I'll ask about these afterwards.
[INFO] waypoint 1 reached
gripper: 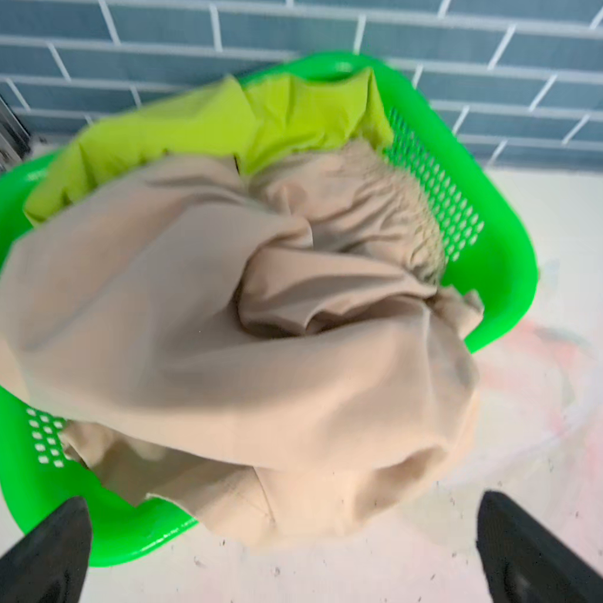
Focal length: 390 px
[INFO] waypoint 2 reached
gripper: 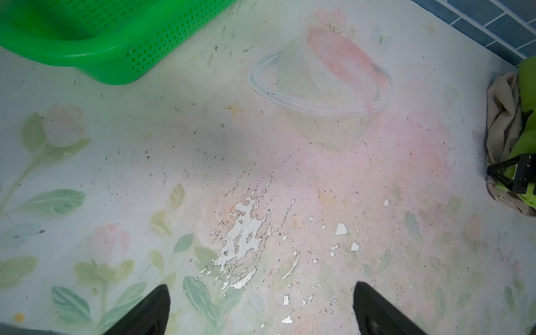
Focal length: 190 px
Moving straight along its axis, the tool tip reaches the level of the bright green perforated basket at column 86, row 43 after 0.102 metres.
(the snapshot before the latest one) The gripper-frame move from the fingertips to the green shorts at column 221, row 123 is 0.045 metres to the left, 0.050 metres up and 0.270 metres forward.
